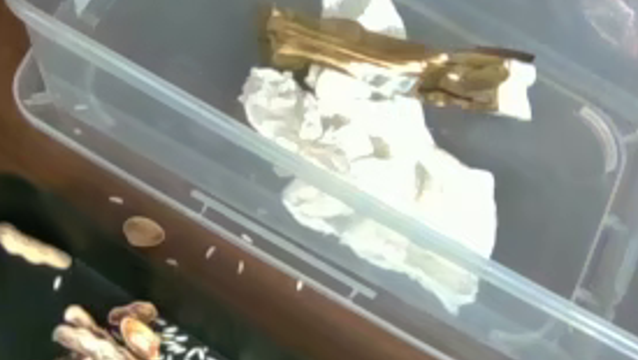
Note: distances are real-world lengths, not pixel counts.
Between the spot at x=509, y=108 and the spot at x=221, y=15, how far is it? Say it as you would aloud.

Sixteen centimetres

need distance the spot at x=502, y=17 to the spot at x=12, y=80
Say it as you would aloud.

Twenty-seven centimetres

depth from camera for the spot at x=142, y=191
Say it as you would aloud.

Thirty-seven centimetres

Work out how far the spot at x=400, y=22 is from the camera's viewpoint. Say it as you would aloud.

Forty-one centimetres

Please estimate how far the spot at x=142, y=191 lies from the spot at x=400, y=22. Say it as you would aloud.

Sixteen centimetres

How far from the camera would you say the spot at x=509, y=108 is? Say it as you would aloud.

Forty-one centimetres

